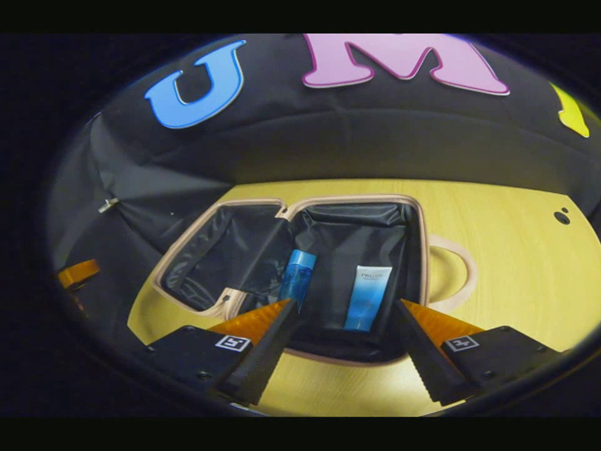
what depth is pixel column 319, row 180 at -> 50.3 cm.
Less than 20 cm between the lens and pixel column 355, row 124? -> No.
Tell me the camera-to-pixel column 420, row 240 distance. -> 20.6 cm.
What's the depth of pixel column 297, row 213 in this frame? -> 34.5 cm.
